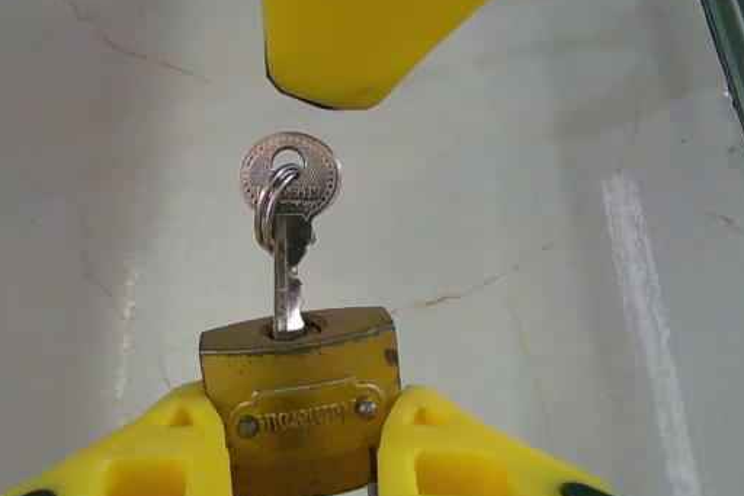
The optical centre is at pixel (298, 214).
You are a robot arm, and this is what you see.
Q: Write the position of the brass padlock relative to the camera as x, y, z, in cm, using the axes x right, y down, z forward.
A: (0.1, 2.7, 8.2)
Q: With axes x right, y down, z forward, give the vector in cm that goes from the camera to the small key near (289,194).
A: (-0.1, -0.3, 8.9)
